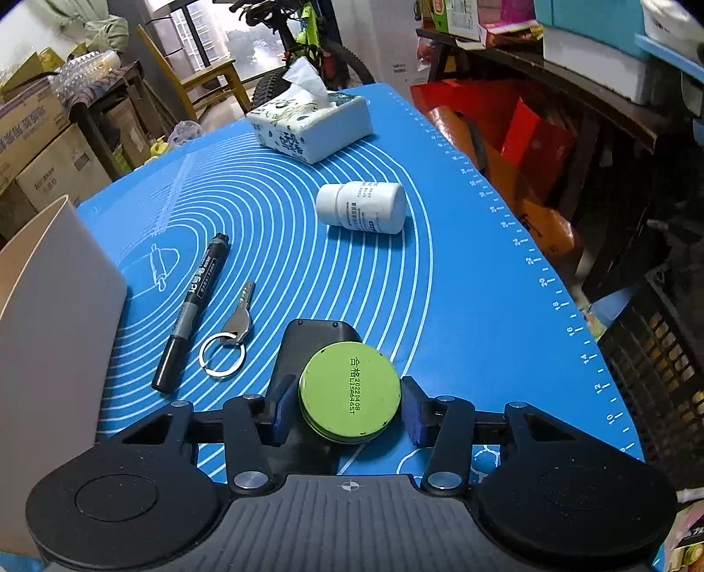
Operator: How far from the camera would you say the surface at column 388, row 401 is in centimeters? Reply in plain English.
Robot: Looks like 13.2 centimetres.
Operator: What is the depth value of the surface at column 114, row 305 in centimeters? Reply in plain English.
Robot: It's about 24.0 centimetres away.
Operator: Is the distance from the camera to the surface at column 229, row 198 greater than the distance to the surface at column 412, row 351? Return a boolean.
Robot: True
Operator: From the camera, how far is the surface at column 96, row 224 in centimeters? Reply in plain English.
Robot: 40.7 centimetres or so.
